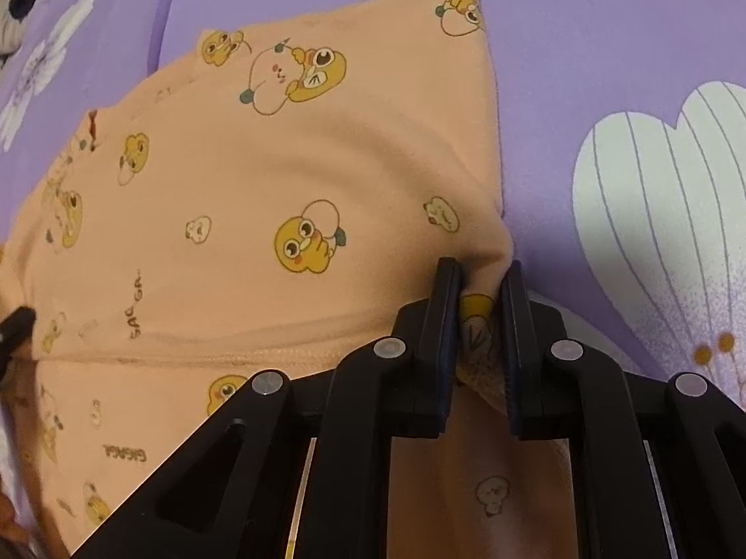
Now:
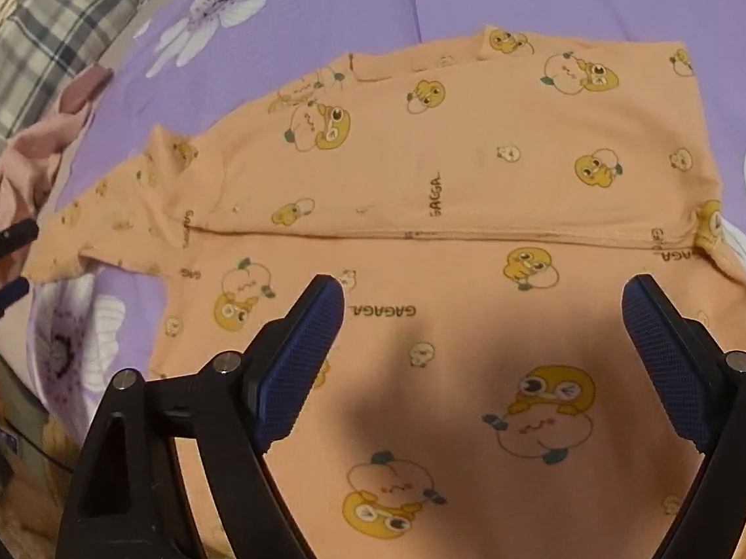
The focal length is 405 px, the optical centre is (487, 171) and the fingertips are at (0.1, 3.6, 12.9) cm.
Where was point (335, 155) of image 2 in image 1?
[73, 255]
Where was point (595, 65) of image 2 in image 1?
[318, 52]
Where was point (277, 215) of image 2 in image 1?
[45, 339]
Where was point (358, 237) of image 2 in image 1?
[96, 361]
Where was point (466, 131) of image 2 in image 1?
[161, 203]
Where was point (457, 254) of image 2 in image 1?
[166, 385]
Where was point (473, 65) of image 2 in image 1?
[179, 96]
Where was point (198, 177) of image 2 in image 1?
[3, 297]
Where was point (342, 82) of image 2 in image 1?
[83, 152]
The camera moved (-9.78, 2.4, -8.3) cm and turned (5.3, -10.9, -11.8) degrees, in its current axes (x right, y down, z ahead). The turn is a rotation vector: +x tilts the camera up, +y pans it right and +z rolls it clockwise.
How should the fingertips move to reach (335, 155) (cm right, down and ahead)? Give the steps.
Same point in image 1: (73, 255)
Lens distortion: too large to triangulate
Depth ≈ 24.2 cm
Right of the camera ≈ -9.5 cm
Down from the camera ≈ -1.0 cm
From the fingertips = (right, down, depth) - fingertips = (-9.5, -1.0, 24.2) - (0.1, 3.6, 12.9) = (-9.6, -4.6, 11.3) cm
Is that point where the fingertips would close? no
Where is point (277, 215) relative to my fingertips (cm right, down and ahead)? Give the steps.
Same point in image 1: (45, 339)
Lens distortion: too large to triangulate
Depth ≈ 21.8 cm
Right of the camera ≈ -12.5 cm
Down from the camera ≈ 2.6 cm
From the fingertips = (right, down, depth) - fingertips = (-12.5, 2.6, 21.8) - (0.1, 3.6, 12.9) = (-12.6, -1.0, 8.9) cm
Is that point where the fingertips would close? no
